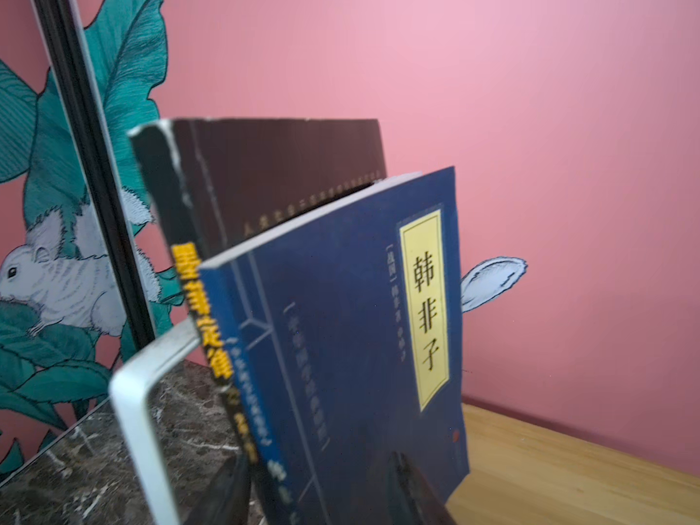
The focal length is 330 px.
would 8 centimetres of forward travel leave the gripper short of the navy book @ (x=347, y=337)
nope
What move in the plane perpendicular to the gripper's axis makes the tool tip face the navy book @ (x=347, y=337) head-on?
right 1.3 centimetres, up 2.0 centimetres
